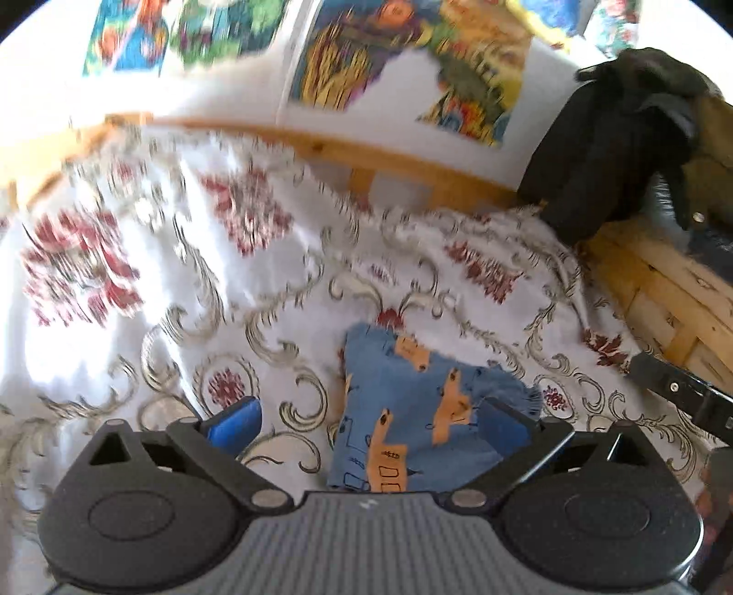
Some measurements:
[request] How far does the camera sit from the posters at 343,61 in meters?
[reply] 0.581
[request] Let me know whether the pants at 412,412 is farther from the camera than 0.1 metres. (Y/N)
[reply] Y
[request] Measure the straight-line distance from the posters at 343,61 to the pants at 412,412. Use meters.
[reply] 0.708
